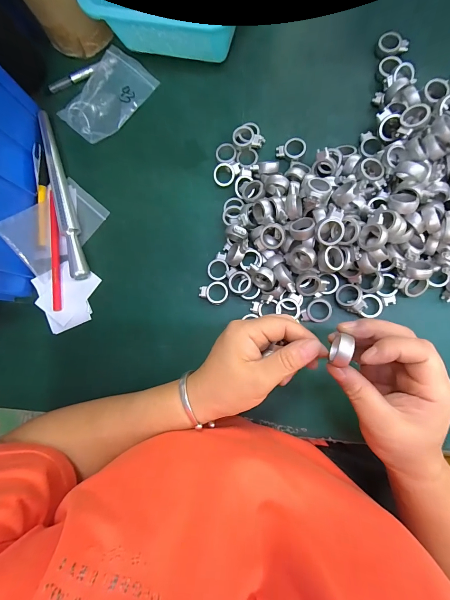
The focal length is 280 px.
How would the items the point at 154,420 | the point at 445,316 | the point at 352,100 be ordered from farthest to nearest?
1. the point at 352,100
2. the point at 445,316
3. the point at 154,420

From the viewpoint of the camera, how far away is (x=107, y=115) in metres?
0.36

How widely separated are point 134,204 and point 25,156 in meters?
0.15

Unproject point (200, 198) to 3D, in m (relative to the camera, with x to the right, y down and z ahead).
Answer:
(-0.031, -0.127, 0.345)

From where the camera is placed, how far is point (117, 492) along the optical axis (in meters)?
0.16

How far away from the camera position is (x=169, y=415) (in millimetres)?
229

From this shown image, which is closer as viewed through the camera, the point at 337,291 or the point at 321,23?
the point at 337,291

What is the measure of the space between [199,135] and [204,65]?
0.305ft

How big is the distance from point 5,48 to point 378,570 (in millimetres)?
624

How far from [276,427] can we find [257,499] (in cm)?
12.3

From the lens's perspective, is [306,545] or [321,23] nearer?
[306,545]

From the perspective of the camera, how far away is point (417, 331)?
0.30 meters

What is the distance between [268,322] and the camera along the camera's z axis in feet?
0.73

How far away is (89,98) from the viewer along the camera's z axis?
360 millimetres

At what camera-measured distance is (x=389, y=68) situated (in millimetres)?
321

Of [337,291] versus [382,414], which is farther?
[337,291]

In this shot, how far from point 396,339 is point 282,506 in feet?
0.46

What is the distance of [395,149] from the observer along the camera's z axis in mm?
285

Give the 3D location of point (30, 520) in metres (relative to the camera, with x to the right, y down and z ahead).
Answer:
(-0.113, 0.128, 0.160)

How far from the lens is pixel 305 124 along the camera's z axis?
33.6 centimetres

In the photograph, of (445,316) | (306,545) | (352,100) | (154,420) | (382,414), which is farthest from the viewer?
(352,100)

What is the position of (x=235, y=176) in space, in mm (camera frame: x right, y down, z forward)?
(12, -147, 328)

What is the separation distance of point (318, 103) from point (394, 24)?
132mm
